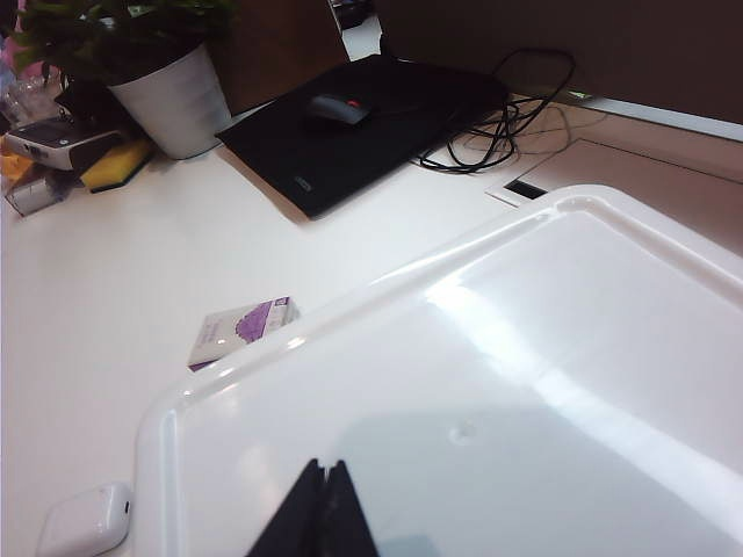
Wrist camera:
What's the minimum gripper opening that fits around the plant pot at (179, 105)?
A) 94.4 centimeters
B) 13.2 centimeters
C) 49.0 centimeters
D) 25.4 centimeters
B) 13.2 centimeters
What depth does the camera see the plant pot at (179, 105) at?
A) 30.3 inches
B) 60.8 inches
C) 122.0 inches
A) 30.3 inches
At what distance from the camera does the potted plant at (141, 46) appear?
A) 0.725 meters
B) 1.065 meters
A) 0.725 meters
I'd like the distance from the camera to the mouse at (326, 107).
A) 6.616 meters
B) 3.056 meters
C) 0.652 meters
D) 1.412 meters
C) 0.652 meters
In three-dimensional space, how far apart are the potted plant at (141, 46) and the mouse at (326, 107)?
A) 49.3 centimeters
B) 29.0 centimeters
B) 29.0 centimeters
